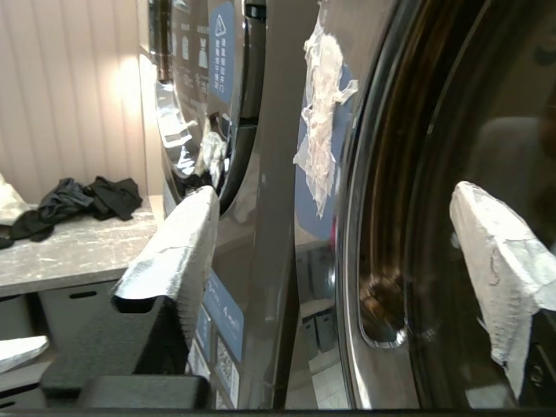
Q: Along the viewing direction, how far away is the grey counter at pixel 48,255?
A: 3.8 feet.
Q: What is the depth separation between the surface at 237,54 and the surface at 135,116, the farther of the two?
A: 3.5 feet.
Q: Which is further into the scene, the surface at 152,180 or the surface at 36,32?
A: The surface at 152,180.
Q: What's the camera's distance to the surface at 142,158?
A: 4.9 feet.
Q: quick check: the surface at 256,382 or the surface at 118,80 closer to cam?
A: The surface at 256,382.
